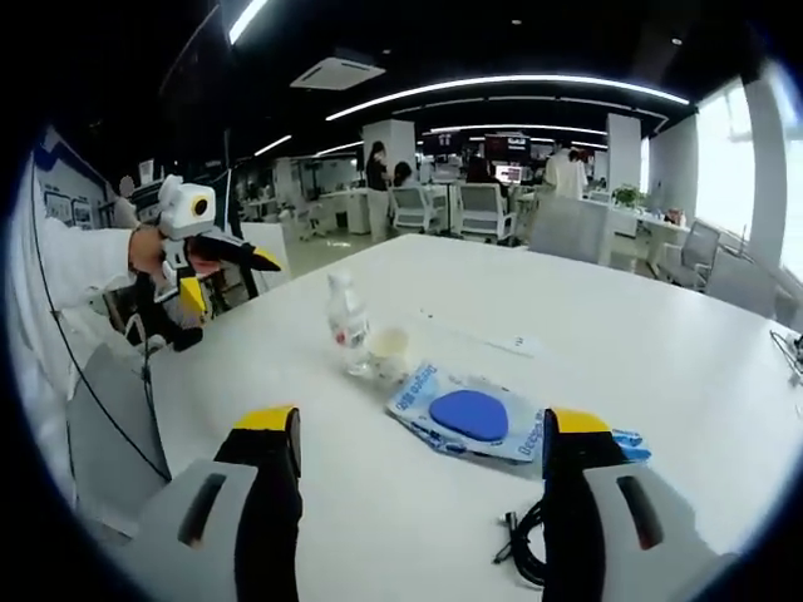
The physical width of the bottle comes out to 6.0 cm.
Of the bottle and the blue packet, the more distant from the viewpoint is the bottle.
